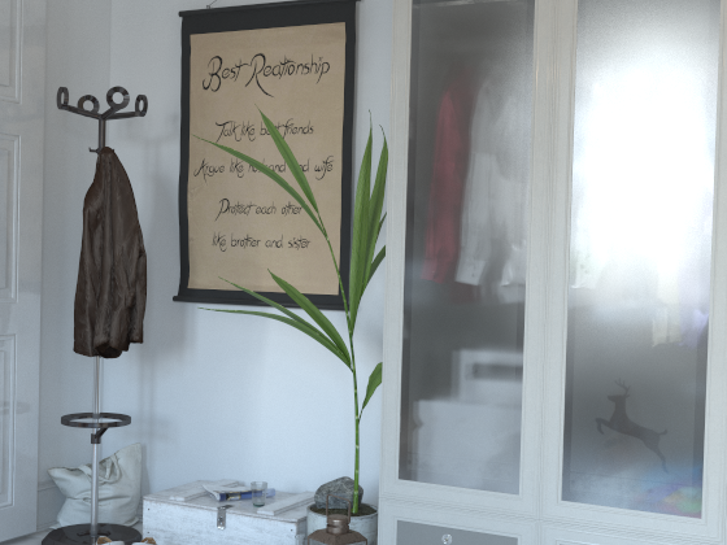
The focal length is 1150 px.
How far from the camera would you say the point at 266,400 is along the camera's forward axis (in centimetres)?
436

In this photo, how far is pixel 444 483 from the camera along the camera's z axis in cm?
612

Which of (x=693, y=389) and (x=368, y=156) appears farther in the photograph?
(x=693, y=389)

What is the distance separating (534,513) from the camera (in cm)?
311

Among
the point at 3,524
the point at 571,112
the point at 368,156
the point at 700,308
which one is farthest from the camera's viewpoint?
the point at 700,308

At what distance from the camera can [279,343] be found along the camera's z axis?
4.33 m

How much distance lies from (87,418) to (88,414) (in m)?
0.02

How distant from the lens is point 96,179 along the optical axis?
406 cm

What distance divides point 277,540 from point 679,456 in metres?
2.23

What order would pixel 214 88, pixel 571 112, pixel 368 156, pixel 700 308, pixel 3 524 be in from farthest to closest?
pixel 700 308, pixel 214 88, pixel 3 524, pixel 368 156, pixel 571 112

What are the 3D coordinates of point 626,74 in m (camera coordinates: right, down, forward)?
(1.33, -1.00, 5.90)

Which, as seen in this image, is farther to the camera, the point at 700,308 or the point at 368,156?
the point at 700,308

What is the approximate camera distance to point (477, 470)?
5870mm

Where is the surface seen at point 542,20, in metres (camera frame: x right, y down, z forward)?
(0.47, -0.67, 3.10)

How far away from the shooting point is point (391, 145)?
3.29m

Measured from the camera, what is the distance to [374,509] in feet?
12.6

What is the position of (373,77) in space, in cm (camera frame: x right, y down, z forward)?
(3, -70, 415)

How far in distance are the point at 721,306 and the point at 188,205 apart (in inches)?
88.4

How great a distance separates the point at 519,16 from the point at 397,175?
10.7 ft

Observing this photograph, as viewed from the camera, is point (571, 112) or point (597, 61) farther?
point (597, 61)

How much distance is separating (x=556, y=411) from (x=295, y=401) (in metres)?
1.44

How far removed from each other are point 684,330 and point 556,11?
96.2 inches

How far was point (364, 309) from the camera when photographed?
4170 mm
